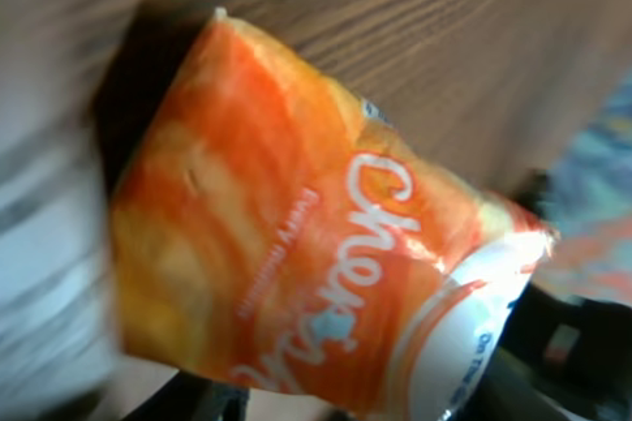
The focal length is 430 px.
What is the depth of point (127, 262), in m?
0.067
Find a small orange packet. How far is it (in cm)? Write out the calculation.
Location: (325, 269)
Edge pixels: (134, 159), (492, 349)
Size in pixels = √((492 − 134)² + (349 − 159)²) = 405 px
True size ≈ 6.3 cm
Distance from the camera = focal length × true size / size in pixels = 430 × 6.3 / 405 = 6.7 cm
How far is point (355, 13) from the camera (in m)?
0.099
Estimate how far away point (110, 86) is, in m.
0.065
